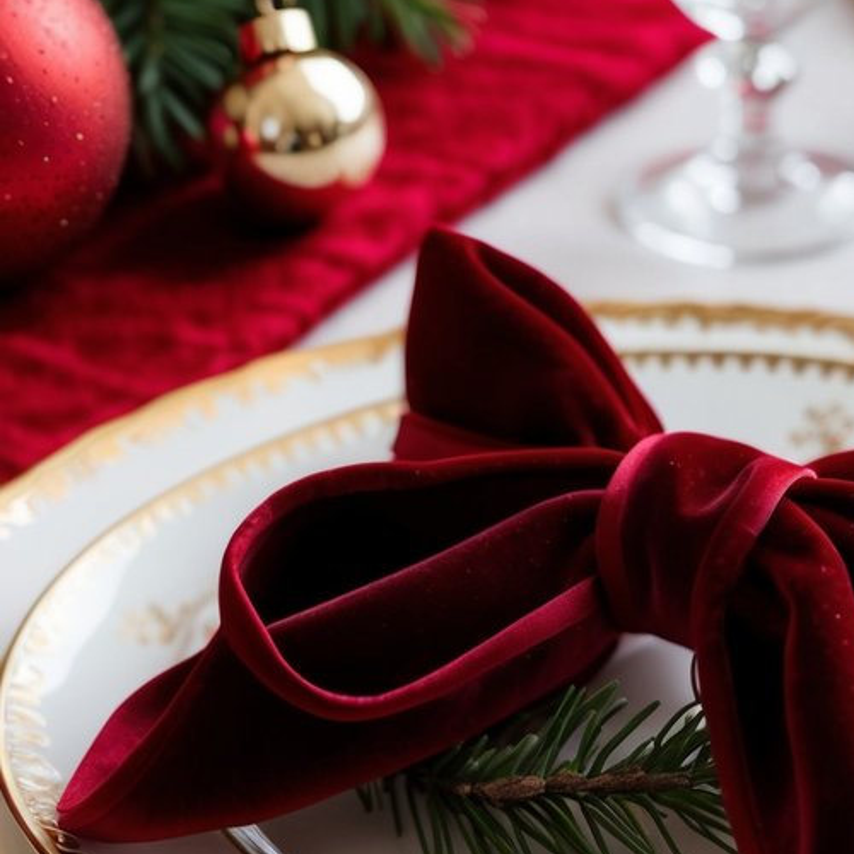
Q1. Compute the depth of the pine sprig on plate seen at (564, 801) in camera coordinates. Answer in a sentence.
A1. The depth is 0.750 meters.

